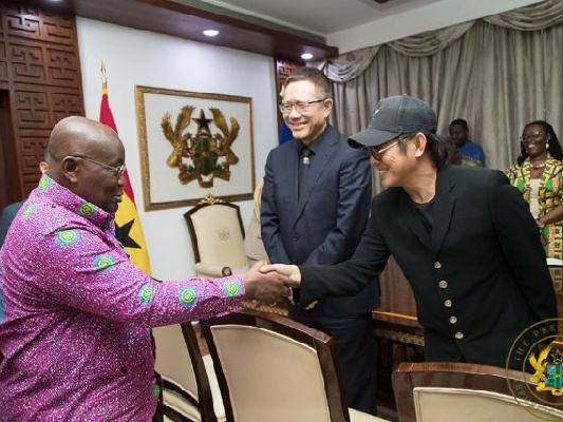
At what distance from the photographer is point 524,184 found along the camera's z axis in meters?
3.21

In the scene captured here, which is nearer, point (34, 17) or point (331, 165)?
point (331, 165)

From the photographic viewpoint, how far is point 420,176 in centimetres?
126

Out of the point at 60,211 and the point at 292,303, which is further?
the point at 292,303

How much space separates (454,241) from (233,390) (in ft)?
2.52

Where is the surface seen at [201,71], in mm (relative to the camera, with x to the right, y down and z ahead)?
(-746, -1303, 4153)

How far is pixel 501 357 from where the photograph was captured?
1168 millimetres

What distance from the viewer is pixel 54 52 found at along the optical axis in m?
3.18

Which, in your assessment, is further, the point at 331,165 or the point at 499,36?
the point at 499,36

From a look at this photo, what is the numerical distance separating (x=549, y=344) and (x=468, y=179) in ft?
1.82

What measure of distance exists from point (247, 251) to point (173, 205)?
147cm

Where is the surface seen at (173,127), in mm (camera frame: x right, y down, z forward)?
(-954, -745, 3961)

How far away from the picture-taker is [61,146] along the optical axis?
101 cm

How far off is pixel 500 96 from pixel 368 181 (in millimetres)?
2916

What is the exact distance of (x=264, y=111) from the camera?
478cm

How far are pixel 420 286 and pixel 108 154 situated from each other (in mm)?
893

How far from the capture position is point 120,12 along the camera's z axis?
3285 mm

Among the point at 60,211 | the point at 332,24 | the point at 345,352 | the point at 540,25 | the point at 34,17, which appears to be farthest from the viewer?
the point at 332,24

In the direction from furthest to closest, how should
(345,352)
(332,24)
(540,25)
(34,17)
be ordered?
1. (332,24)
2. (540,25)
3. (34,17)
4. (345,352)

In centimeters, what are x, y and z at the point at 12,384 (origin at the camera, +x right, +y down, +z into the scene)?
(-62, 40, 103)

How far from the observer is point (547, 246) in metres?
3.09

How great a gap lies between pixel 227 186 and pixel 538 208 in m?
2.73

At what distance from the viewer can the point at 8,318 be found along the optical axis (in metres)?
1.00
